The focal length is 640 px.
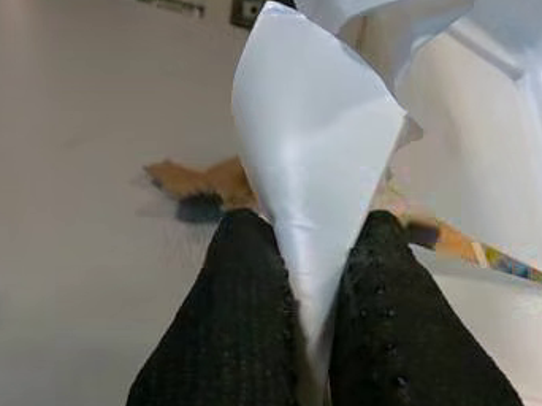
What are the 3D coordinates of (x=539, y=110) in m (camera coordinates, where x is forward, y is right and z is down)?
(0.197, 0.082, -0.028)

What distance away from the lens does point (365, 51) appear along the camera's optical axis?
10.3 centimetres

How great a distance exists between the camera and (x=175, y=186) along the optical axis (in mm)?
379

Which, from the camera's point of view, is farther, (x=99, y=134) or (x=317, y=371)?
(x=99, y=134)

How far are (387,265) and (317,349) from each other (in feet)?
0.042

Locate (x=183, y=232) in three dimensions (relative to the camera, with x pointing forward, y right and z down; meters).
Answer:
(0.356, -0.049, 0.016)

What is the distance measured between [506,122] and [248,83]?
0.121m

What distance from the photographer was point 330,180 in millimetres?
85

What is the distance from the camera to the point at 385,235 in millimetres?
83

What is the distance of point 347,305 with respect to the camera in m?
0.074

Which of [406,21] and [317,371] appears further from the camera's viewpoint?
[406,21]

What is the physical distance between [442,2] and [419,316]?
0.158 feet

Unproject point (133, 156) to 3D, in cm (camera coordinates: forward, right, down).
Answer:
(42.6, -9.1, -3.1)

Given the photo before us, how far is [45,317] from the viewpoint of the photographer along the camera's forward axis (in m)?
0.276

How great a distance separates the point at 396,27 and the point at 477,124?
91mm

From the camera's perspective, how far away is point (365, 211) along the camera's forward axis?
83 mm

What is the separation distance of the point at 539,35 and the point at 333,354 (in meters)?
0.156

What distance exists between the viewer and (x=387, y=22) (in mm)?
99

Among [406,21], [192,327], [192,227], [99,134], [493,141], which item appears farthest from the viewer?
[99,134]

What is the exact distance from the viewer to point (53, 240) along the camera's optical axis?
329 mm

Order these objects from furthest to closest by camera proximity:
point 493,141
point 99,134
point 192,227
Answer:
point 99,134 → point 192,227 → point 493,141

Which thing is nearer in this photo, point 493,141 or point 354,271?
point 354,271

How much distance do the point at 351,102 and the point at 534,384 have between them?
0.092m
